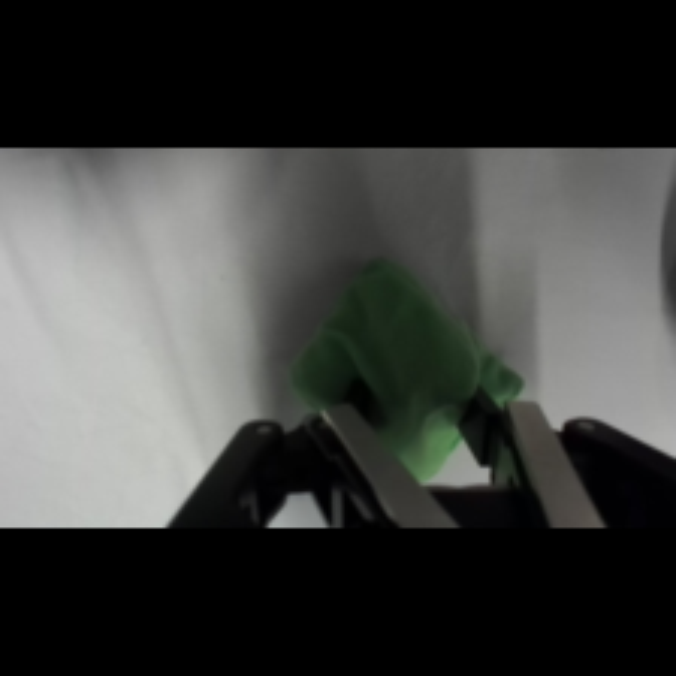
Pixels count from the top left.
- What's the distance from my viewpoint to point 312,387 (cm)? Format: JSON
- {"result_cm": 14.2}
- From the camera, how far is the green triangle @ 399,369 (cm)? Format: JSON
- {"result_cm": 13.4}
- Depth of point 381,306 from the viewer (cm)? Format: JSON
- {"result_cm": 14.3}
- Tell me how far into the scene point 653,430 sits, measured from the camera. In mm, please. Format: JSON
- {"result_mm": 196}
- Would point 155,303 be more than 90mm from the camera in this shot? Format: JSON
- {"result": true}
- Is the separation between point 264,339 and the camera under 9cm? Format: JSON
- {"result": false}
